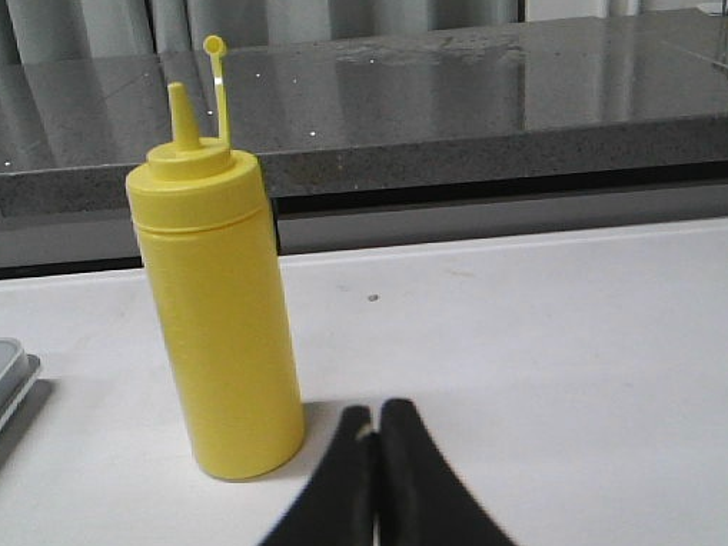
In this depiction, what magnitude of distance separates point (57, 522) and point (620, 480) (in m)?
0.281

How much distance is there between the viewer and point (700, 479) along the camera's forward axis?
34.4 cm

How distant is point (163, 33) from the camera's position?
3.622ft

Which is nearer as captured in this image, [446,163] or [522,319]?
[522,319]

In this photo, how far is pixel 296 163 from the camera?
1.898ft

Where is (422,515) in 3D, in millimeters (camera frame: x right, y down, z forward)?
(7, 27, 80)

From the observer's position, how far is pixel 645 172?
606mm

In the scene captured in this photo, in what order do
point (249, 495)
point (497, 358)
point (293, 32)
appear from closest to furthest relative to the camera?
point (249, 495), point (497, 358), point (293, 32)

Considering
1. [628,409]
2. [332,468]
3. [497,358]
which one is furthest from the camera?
[497,358]

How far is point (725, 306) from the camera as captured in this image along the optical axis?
482 millimetres

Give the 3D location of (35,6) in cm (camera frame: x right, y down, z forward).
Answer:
(-50.5, -41.0, 109.7)

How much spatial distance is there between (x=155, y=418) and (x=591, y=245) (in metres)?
0.369

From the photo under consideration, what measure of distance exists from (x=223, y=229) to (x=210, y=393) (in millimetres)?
88

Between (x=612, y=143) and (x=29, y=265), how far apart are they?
1.676 feet

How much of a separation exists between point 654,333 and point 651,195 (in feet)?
0.605

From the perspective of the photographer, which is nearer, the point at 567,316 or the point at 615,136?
the point at 567,316

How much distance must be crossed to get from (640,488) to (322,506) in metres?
0.307

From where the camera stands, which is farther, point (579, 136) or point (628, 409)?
point (579, 136)

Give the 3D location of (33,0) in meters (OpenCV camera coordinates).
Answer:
(-0.506, -0.417, 1.093)

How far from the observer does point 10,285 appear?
2.036ft

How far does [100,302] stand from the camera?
0.578 m

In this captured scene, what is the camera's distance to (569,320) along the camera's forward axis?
0.487 m

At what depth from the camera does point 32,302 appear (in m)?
0.589
